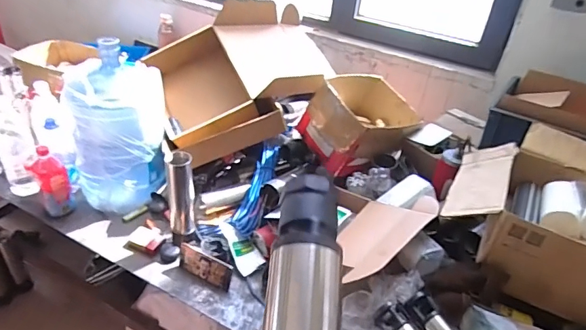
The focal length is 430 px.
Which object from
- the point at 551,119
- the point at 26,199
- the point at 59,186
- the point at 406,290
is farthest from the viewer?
the point at 26,199

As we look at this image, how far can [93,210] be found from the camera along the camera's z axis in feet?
4.509

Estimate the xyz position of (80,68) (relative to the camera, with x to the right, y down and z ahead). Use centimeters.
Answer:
(-62.3, -28.1, 126.7)

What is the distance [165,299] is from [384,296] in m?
0.880

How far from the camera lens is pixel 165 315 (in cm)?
149.9

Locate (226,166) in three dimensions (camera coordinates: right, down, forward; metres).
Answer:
(-0.228, 0.003, 1.473)

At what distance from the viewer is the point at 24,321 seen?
174.2 cm

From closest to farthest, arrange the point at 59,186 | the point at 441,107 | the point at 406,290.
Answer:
1. the point at 406,290
2. the point at 59,186
3. the point at 441,107

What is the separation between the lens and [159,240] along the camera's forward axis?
1.282 meters

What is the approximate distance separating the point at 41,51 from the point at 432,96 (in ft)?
5.652

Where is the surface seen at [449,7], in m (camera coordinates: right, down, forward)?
(0.588, -0.590, 1.627)

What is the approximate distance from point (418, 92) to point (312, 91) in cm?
57.0

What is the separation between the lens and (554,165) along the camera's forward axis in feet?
3.515

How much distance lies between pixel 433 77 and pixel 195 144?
0.969 meters

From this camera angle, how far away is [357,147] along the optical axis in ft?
4.215

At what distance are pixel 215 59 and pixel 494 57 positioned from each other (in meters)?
1.024

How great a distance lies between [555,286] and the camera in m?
0.886

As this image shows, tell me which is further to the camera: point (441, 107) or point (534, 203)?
point (441, 107)

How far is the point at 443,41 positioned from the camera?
1678mm

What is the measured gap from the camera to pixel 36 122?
1.355 meters

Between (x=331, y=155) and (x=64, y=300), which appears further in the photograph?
(x=64, y=300)

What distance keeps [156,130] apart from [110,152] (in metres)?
0.149
